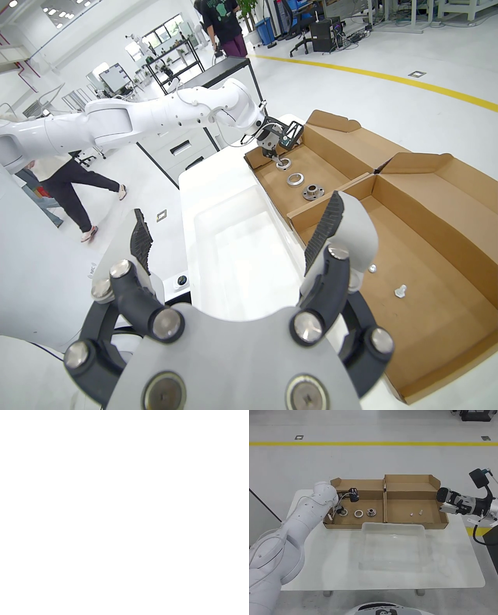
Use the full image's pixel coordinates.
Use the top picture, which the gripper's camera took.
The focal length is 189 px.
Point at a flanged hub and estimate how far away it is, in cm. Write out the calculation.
Position in the image: (312, 191)
Edges: (303, 196), (322, 187)
Span in pixels = √((322 − 303)² + (196 − 187)²) = 21 px
Actual span ≈ 5.6 cm
Distance from the camera = focal length × actual span ÷ span in pixels = 189 × 5.6 ÷ 21 = 50.4 cm
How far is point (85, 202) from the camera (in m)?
2.823
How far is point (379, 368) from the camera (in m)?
0.051
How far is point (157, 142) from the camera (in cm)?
104.3
